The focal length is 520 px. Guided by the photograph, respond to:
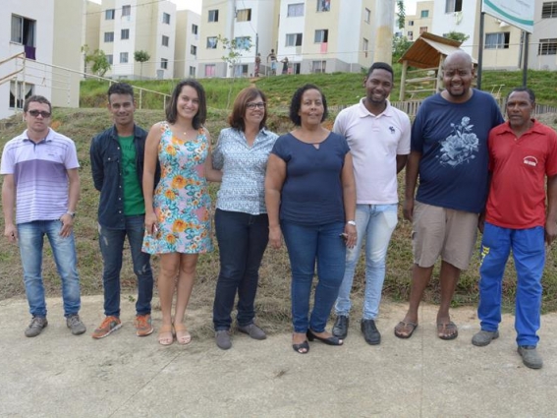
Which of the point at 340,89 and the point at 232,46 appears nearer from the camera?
the point at 340,89

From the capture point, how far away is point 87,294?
16.5 feet

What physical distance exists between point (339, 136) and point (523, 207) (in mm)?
1330

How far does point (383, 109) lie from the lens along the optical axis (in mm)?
3721

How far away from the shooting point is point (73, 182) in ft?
13.0

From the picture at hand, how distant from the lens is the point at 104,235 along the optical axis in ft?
12.6

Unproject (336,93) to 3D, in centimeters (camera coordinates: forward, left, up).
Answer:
(2147, -241, 478)

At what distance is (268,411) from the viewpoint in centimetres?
286

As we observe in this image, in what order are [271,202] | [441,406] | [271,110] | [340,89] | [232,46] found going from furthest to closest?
[232,46], [340,89], [271,110], [271,202], [441,406]

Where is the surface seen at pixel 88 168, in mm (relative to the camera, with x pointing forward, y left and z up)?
(8112, 2999, 637)

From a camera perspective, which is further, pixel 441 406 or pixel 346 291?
pixel 346 291

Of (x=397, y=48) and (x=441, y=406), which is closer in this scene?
(x=441, y=406)

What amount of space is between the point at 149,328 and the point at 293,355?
1153 millimetres

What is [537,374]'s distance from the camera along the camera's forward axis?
3.32m

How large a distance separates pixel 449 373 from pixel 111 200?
8.56ft

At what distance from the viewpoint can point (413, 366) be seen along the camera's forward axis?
342 centimetres

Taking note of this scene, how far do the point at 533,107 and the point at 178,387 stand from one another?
302cm

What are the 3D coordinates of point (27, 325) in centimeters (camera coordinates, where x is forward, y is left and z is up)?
(422, 206, -95)

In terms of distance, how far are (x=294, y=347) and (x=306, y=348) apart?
9cm

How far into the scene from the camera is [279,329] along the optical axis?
4.03 meters

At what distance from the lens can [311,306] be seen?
450 cm

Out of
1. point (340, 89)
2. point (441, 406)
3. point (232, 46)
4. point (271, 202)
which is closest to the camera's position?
point (441, 406)

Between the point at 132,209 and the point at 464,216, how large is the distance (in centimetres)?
243
